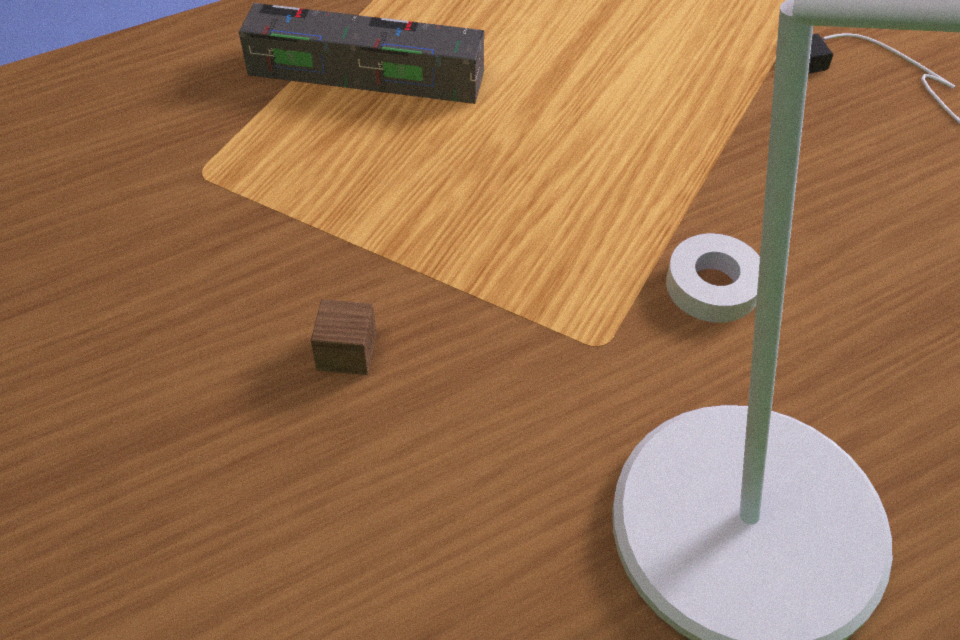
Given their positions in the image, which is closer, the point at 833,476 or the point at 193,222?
the point at 833,476

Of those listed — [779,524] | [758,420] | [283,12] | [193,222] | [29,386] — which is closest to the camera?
[758,420]

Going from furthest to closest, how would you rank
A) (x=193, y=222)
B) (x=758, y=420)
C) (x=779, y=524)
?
(x=193, y=222)
(x=779, y=524)
(x=758, y=420)

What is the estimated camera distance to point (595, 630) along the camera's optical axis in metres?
0.584

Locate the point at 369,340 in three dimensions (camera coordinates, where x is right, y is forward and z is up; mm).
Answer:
(-73, 683, -14)

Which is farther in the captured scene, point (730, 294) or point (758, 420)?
point (730, 294)

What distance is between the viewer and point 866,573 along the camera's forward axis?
587 millimetres

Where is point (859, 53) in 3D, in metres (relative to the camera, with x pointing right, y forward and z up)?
(0.333, 0.904, 0.234)

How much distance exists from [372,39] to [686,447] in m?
0.423

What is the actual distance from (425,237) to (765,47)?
0.371 m

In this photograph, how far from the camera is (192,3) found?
6.616 ft

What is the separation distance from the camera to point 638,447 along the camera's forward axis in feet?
2.099

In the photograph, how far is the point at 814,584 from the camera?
1.912ft

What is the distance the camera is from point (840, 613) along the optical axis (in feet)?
1.878

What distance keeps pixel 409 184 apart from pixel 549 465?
26.7cm

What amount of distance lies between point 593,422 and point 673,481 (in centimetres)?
7.1

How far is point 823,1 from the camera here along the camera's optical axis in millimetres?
351

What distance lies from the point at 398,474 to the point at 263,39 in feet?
1.320

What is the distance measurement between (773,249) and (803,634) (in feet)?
0.800

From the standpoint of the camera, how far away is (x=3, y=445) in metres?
0.654

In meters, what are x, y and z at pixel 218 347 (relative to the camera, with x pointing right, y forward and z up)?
(-0.179, 0.702, -0.019)

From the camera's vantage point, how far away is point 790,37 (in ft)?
1.193

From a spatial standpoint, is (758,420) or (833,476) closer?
(758,420)
